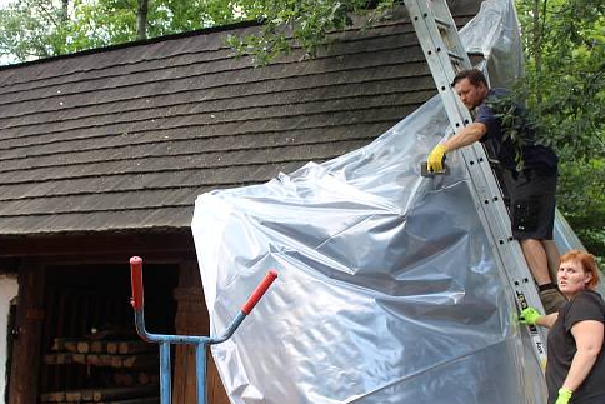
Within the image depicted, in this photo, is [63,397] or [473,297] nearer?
[473,297]

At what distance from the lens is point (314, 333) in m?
4.31

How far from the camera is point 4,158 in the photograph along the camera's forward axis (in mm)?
8823

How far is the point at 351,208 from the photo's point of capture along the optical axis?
4.75 metres

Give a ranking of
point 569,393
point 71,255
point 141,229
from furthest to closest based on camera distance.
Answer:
point 71,255 > point 141,229 > point 569,393

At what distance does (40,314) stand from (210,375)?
2.32 meters

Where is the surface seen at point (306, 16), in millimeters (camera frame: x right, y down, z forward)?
(34, -1468, 7015)

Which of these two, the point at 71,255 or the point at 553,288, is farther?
the point at 71,255

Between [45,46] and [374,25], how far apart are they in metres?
17.9

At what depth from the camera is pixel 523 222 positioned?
4.82 meters

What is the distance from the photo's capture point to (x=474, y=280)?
15.6 feet

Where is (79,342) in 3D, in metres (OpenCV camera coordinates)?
(-2.09, 1.31, 8.15)

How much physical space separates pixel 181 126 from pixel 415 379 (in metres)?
4.34

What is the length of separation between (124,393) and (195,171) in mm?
2438

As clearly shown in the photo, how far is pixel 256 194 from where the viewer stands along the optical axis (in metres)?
4.97

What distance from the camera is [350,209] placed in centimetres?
474

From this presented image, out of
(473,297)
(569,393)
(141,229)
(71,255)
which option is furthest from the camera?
(71,255)

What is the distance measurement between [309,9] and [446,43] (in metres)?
1.74

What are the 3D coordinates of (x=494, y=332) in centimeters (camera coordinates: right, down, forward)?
(102, 69, 466)

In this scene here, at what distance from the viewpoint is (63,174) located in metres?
8.01

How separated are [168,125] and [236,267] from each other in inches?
151

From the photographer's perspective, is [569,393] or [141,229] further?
[141,229]

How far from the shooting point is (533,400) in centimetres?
462
